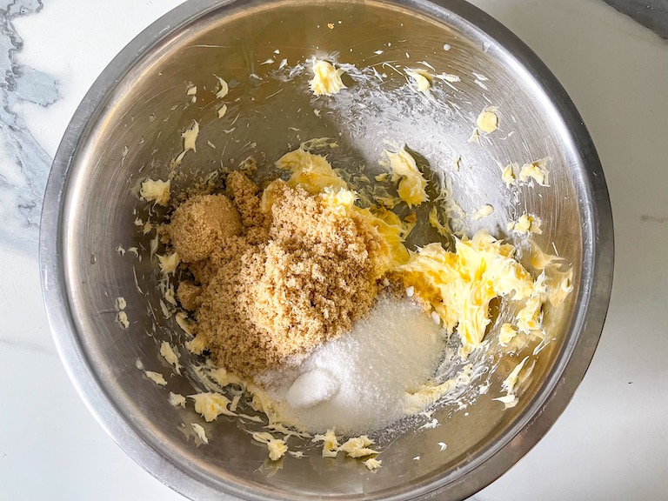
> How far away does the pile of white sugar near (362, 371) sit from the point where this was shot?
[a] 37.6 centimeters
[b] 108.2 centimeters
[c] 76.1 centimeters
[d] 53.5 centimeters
a
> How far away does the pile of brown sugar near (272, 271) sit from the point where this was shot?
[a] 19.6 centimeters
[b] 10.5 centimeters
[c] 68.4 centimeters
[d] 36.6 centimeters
d
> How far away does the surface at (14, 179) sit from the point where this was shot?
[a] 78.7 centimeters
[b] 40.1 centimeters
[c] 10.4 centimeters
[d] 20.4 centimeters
b
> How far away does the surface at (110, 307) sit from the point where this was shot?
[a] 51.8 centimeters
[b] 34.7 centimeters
b
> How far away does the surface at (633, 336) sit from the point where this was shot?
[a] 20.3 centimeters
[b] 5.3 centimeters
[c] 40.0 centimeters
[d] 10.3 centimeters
c
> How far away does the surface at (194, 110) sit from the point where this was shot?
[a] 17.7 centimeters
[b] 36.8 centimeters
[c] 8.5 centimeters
b
